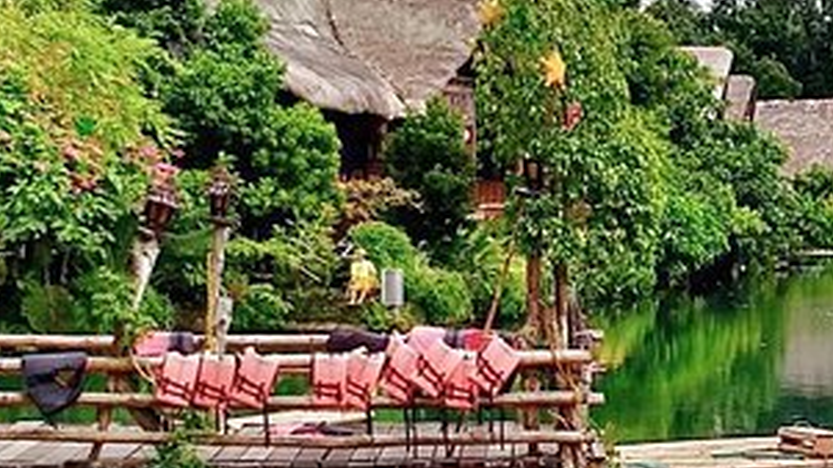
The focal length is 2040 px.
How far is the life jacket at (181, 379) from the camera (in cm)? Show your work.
Opposite edges: (181, 353), (171, 406)
Real size ≈ 35.4 cm
Apparent size = sqrt((181 - 171)^2 + (406 - 353)^2) = 54 px
Distance from the camera = focal length * real size / apparent size = 2040 * 35.4 / 54 = 1337.3 cm
